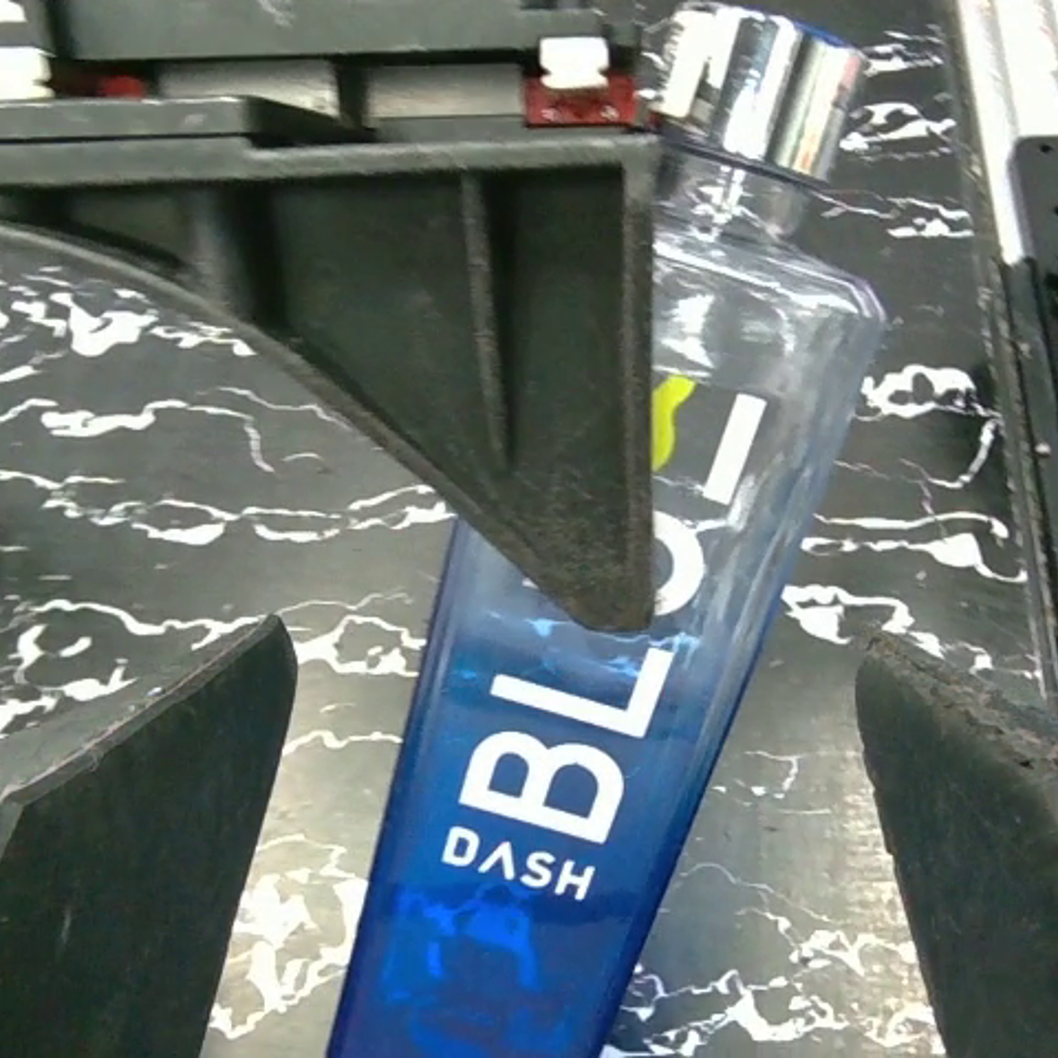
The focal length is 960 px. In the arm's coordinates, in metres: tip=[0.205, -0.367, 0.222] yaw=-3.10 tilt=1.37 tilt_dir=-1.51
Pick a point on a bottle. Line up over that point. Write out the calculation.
Bottle: pixel (569, 717)
Spot straight below the gripper: (577, 696)
Gap right in the picture ≈ -0.002 m
Gap up in the picture ≈ -0.003 m
Picture right, in the arm's axes = (cos(yaw), sin(yaw)) = (cos(-3.10), sin(-3.10)) = (-0.999, -0.042)
Picture up, in the arm's axes = (-sin(yaw), cos(yaw)) = (0.042, -0.999)
Move = gap right · picture right + gap up · picture up = -0.002 · (-0.999, -0.042) + (-0.003) · (0.042, -0.999) = (0.002, 0.003) m
New position = tip + move = (0.205, -0.367) + (0.002, 0.003) = (0.207, -0.364) m
Distance to move = √(0.002² + 0.003²) = 0.004 m
Lined up before moving (within 0.02 m)? 0.004 < 0.02, so yes
